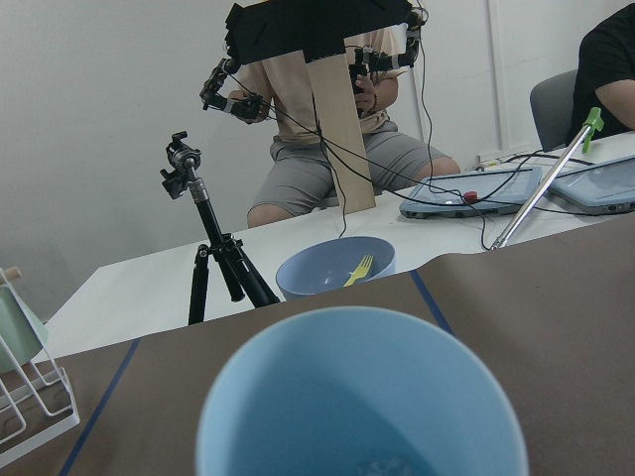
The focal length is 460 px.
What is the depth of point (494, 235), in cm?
89.8
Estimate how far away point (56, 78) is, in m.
2.23
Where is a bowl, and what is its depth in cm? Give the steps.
Pixel: (322, 267)
Endpoints: (275, 279), (393, 249)
Size in the image = sqrt((393 - 275)**2 + (279 - 249)**2) = 122 px
True size ~ 19.6 cm
Depth = focal length * true size / size in the image = 460 * 19.6 / 122 = 73.9 cm
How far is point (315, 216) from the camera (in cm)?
127.0
